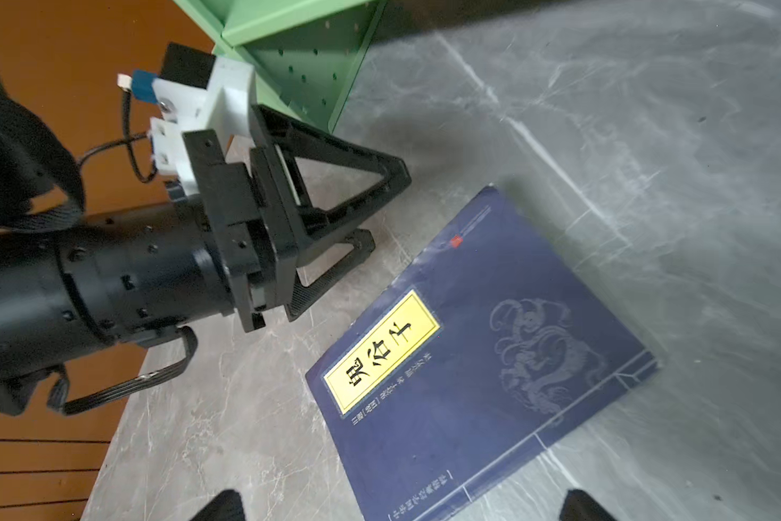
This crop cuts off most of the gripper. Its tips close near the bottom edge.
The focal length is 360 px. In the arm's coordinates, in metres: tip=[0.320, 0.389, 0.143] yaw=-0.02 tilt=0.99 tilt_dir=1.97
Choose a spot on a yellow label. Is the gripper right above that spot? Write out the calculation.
Yellow label: at (407, 327)
Going straight down, the gripper lands at: (519, 484)
Gap right in the image ~ -0.059 m
Gap up in the image ~ 0.091 m
Image right, in the arm's axes = (cos(yaw), sin(yaw)) = (cos(-0.02), sin(-0.02)) = (1.000, -0.020)
Image up, in the arm's axes = (-sin(yaw), cos(yaw)) = (0.020, 1.000)
Move = gap right * image right + gap up * image up = -0.059 * (1.000, -0.020) + 0.091 * (0.020, 1.000) = (-0.057, 0.092) m
Target = tip + move = (0.320, 0.389) + (-0.057, 0.092) = (0.263, 0.481) m
Length of the move = sqrt((-0.057)**2 + 0.092**2) = 0.108 m
Lined up (within 0.02 m)? 0.108 >= 0.02, so no
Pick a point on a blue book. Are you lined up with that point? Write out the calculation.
Blue book: at (488, 354)
Going straight down, the gripper lands at: (519, 484)
Gap right in the image ~ -0.006 m
Gap up in the image ~ 0.066 m
Image right, in the arm's axes = (cos(yaw), sin(yaw)) = (cos(-0.02), sin(-0.02)) = (1.000, -0.020)
Image up, in the arm's axes = (-sin(yaw), cos(yaw)) = (0.020, 1.000)
Move = gap right * image right + gap up * image up = -0.006 * (1.000, -0.020) + 0.066 * (0.020, 1.000) = (-0.005, 0.066) m
Target = tip + move = (0.320, 0.389) + (-0.005, 0.066) = (0.315, 0.455) m
Length of the move = sqrt((-0.005)**2 + 0.066**2) = 0.066 m
Lined up (within 0.02 m)? 0.066 >= 0.02, so no
